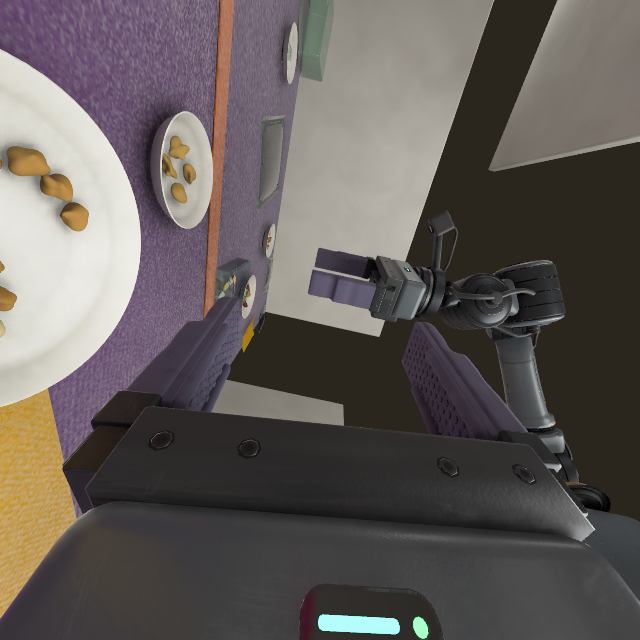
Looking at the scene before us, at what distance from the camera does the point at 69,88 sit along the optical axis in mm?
265

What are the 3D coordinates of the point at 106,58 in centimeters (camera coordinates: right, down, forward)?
(-23.0, -28.2, 29.6)

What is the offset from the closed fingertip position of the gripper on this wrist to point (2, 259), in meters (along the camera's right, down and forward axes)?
(-0.275, -0.058, 0.082)

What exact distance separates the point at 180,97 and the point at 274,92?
0.610m

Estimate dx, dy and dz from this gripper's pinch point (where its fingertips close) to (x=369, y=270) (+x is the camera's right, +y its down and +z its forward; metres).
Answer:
(0.071, -0.081, 0.257)

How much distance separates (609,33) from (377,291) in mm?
1760

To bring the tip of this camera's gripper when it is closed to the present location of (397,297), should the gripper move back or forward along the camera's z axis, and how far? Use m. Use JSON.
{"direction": "forward", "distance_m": 0.172}

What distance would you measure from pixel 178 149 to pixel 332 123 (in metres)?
1.580

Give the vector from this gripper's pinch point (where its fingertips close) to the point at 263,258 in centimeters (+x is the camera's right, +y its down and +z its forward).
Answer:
(-26.6, -29.3, 112.1)

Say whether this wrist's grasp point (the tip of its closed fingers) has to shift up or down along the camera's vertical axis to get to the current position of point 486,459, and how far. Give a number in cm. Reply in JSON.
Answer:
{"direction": "down", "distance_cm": 2.6}

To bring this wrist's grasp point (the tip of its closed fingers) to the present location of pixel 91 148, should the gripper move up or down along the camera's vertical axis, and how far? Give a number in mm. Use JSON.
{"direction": "up", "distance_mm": 173}

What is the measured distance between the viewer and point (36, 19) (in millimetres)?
227

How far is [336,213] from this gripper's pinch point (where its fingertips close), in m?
1.864

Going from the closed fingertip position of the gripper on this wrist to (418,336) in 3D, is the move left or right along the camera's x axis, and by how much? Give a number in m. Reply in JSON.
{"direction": "right", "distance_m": 0.049}

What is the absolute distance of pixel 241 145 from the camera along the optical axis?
0.718m

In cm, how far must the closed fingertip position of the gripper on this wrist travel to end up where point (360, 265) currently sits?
27.2

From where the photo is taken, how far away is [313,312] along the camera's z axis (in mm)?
2155

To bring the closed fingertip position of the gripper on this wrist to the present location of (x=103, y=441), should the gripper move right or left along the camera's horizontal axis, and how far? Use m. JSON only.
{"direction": "left", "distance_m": 0.054}

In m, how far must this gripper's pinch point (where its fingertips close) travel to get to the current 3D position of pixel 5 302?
0.276

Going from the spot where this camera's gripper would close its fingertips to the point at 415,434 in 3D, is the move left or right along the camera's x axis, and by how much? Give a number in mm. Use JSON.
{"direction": "right", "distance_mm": 20}
